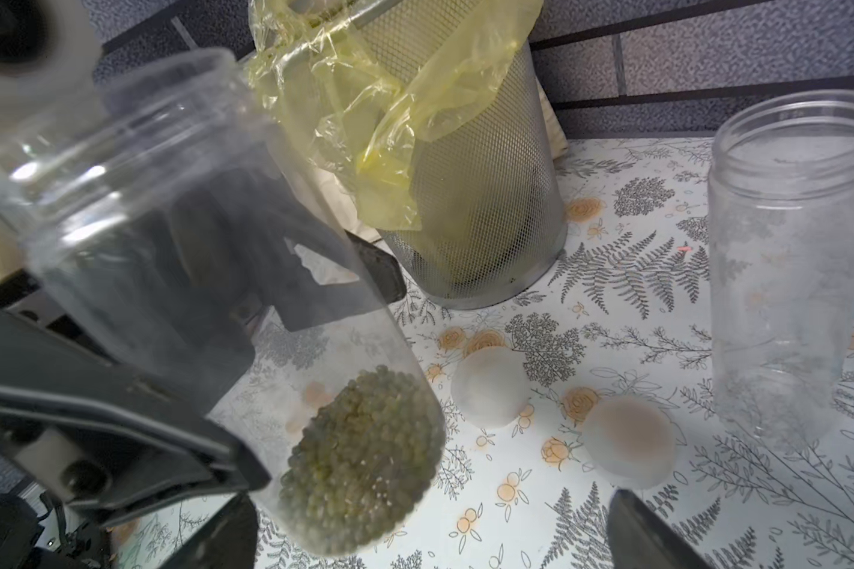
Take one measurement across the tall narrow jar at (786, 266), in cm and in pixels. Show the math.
Physical size ≈ 18.7 cm
Edges: (759, 445), (813, 91)
Apparent size = √((813 − 759)² + (445 − 91)²) = 358 px
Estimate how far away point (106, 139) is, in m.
0.071
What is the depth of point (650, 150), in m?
0.472
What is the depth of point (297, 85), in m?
0.277
